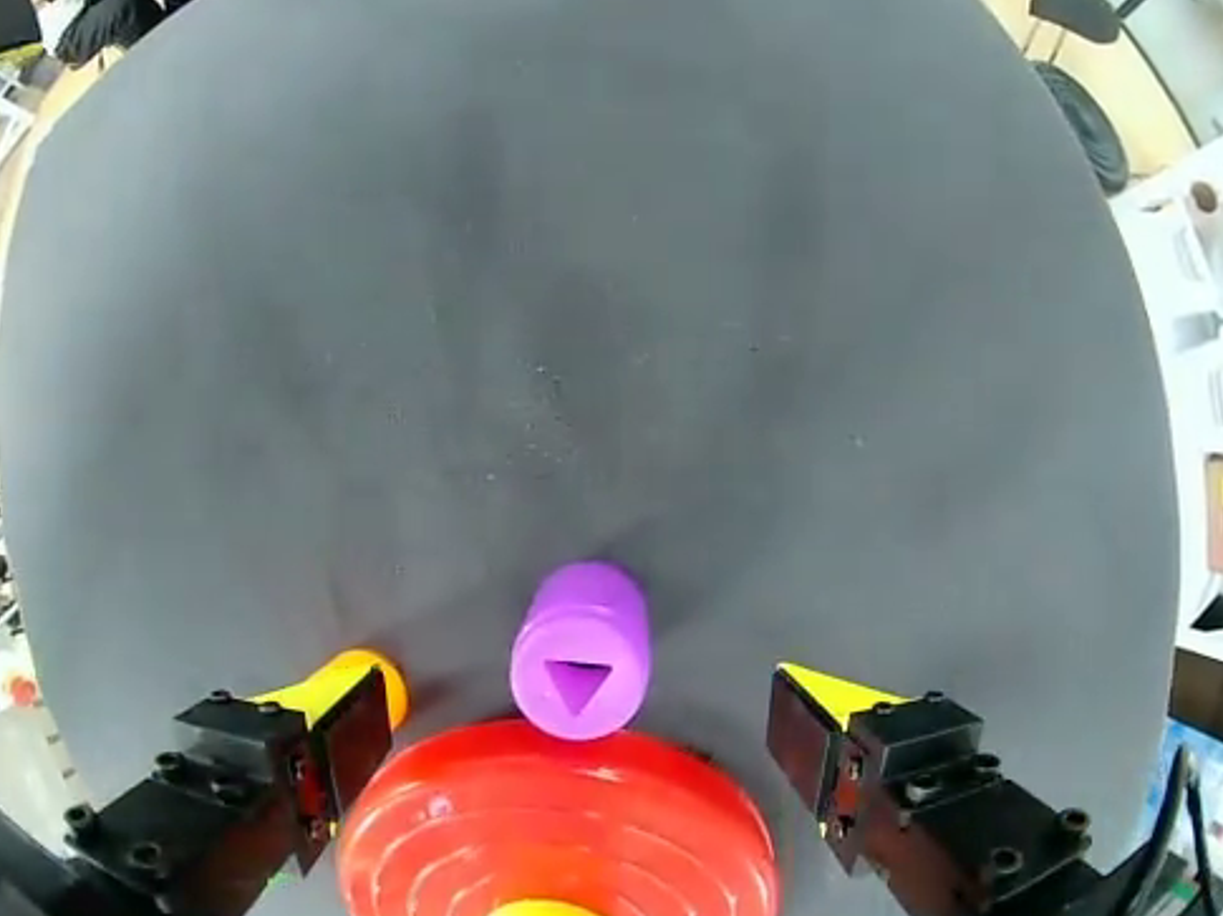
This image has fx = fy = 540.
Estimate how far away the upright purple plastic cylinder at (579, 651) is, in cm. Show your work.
Real size ≈ 2.9 cm
Endpoints: (513, 651), (649, 651)
Apparent size = 649 − 513 = 136 px
Depth = focal length × real size / apparent size = 540 × 2.9 / 136 = 11.5 cm
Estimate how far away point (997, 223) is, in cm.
14.7
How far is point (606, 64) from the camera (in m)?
0.155
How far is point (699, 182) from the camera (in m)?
0.155
